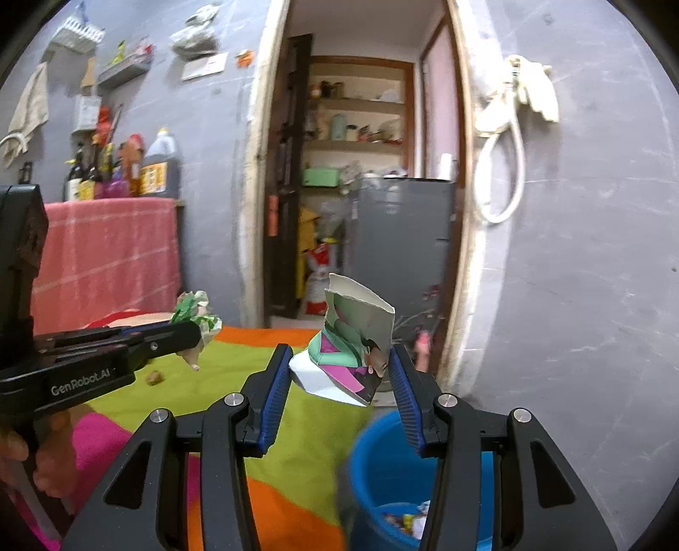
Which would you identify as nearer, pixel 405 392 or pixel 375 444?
pixel 405 392

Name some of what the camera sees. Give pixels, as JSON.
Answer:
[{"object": "round blue plastic bucket", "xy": [374, 462]}]

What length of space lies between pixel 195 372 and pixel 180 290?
0.608 metres

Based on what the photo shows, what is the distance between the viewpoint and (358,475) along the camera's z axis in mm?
236

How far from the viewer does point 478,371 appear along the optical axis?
2.805ft

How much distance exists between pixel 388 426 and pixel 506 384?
580 millimetres

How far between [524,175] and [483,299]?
0.438 metres

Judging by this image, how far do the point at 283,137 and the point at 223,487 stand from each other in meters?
1.704

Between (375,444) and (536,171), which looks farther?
(536,171)

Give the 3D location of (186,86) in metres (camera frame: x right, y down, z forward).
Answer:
(-0.526, -0.689, 0.602)

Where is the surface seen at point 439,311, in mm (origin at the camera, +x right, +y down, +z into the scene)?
(403, 115, 966)

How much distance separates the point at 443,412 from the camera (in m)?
0.069

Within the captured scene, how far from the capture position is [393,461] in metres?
0.362

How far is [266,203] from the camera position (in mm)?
822

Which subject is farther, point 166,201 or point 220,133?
point 220,133

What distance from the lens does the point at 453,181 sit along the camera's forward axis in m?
1.068

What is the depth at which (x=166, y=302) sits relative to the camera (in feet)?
2.135

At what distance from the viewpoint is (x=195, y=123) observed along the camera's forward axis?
647 millimetres
